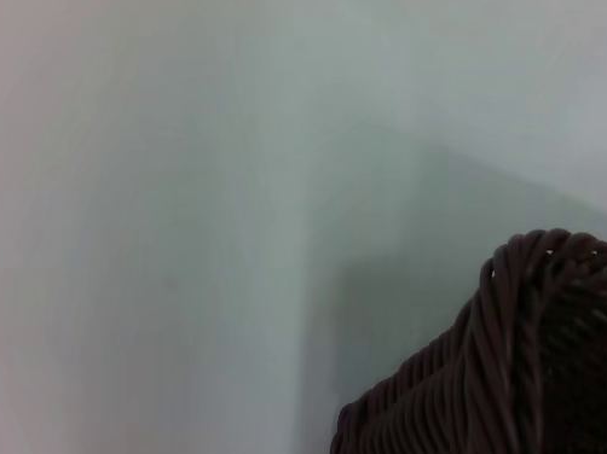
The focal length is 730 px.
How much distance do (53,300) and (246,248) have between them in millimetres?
82

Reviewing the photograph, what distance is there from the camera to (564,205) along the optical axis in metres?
0.392

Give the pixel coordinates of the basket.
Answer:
(510, 430)

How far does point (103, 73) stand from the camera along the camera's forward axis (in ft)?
1.032

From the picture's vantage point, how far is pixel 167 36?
1.081 feet

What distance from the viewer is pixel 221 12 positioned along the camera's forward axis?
1.122 feet

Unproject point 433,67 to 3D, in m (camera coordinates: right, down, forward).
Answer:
(0.066, -0.081, 0.380)

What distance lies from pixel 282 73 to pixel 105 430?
17.7cm

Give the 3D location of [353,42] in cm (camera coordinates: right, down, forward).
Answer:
(2.4, -9.0, 36.5)

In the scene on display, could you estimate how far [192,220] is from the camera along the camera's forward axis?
0.313 meters

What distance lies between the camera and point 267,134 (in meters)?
0.336

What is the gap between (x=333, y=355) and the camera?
1.057 feet

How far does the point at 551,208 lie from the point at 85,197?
235mm

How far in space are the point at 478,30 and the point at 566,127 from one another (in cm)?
7.1

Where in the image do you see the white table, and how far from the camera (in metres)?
(149, 201), 0.308 metres

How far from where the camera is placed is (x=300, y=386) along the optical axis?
313 mm

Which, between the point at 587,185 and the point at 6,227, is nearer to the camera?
the point at 6,227
